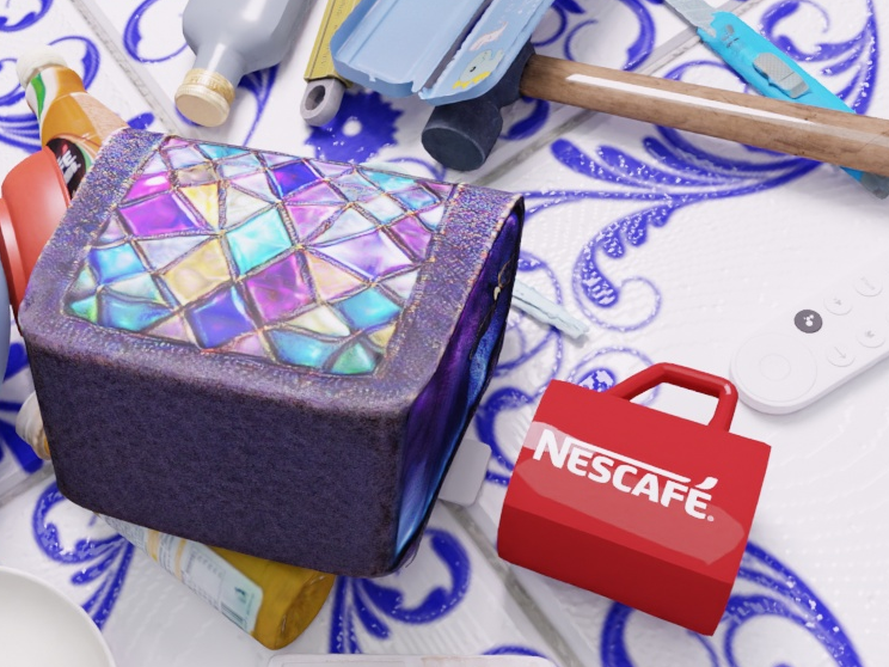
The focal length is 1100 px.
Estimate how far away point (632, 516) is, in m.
0.46
